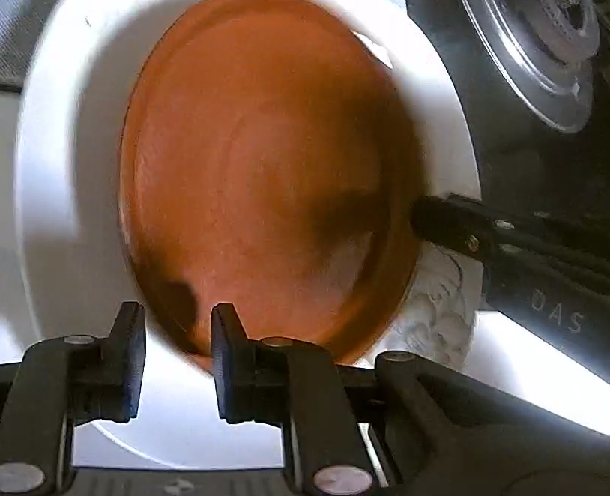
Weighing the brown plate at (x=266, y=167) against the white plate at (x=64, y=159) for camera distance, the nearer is the white plate.
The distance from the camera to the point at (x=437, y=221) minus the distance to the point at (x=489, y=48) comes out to -12.6 centimetres.
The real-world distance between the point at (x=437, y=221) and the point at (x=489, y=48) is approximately 18.8 centimetres.
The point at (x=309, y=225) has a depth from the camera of 21.0 centimetres.
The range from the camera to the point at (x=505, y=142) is 33.6 centimetres.
